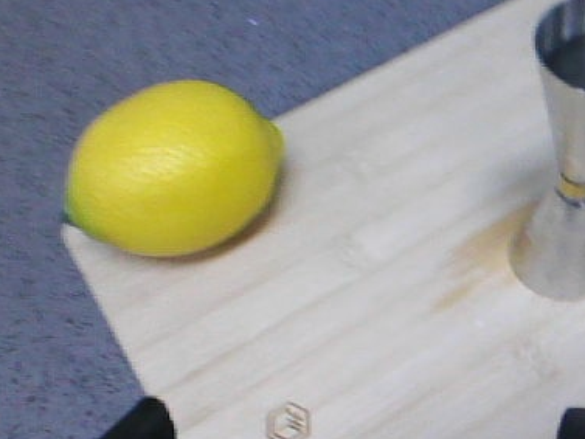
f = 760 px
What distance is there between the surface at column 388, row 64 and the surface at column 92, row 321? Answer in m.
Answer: 0.193 m
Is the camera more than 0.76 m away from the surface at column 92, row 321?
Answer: no
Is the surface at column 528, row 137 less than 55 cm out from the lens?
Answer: yes
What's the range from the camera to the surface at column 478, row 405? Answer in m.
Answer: 0.284 m
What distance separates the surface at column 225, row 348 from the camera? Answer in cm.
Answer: 30.9 cm
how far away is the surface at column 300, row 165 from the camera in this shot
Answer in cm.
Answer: 36.2 cm
